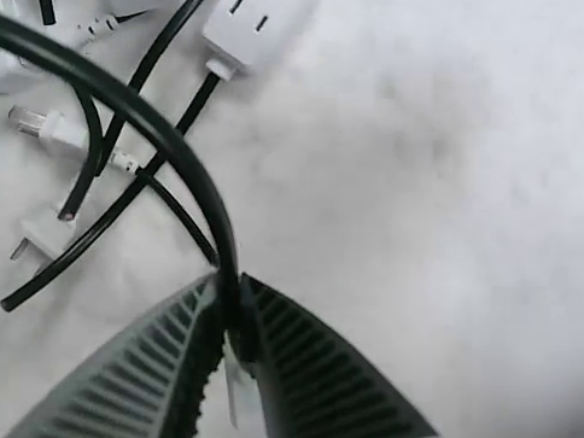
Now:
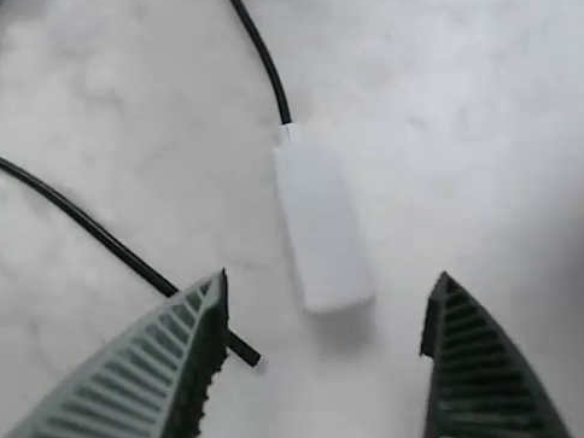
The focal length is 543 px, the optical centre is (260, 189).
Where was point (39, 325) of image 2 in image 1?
hidden
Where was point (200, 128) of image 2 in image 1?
[337, 235]
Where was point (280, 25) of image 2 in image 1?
[426, 184]
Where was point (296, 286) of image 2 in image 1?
hidden
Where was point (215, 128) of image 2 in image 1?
[348, 239]
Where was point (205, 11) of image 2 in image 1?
[374, 151]
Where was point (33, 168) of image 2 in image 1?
[192, 213]
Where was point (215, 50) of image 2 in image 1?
[370, 182]
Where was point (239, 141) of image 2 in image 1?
[362, 256]
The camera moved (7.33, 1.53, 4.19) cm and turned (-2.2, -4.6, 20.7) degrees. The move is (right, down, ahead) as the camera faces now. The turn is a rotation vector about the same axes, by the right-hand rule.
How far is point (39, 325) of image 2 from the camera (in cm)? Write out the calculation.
Same point in image 1: hidden, so can't triangulate
Depth by eye ≈ 19.7 cm
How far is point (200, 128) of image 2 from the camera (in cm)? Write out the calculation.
Same point in image 1: (337, 235)
Lens distortion: small
Corrected for the turn = (337, 235) rotated by (2.2, 4.6, -20.7) degrees = (389, 177)
Disparity in x = 389 - 200 = 189 px
Pixels from centre = 389 - 260 = 129 px
Depth = (focal length · move right - pixels from centre · move ahead) / disparity = (543 · 7.33 - 129 · 4.19) / 189 = (3980.19 - 540.51) / 189 = 3439.68 / 189 = 18.2 cm
